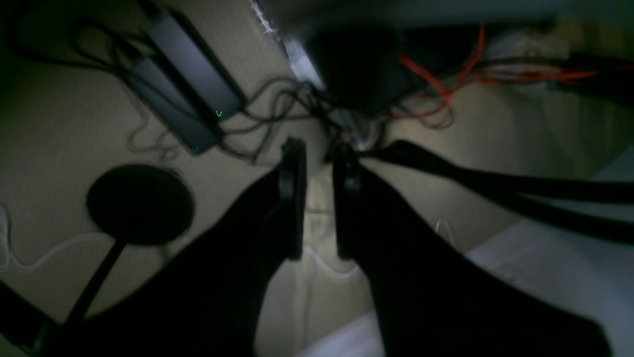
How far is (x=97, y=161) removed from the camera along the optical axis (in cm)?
38.1

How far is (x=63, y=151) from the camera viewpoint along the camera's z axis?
36.8cm

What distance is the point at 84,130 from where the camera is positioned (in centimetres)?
36.2

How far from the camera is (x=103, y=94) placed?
350 millimetres

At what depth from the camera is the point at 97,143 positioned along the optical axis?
37.1 centimetres

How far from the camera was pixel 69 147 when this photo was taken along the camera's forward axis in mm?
367
